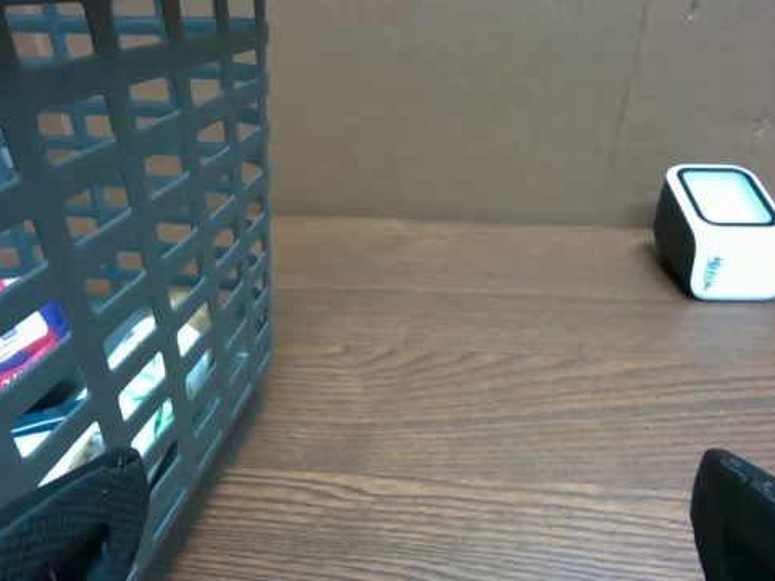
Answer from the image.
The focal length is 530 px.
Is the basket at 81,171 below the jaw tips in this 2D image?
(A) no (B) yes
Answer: A
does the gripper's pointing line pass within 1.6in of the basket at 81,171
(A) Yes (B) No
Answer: B
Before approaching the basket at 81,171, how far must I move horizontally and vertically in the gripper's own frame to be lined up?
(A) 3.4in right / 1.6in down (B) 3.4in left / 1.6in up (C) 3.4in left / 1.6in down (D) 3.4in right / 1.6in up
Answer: B
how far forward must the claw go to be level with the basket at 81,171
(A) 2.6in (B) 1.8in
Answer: A
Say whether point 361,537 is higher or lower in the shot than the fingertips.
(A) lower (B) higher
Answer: A
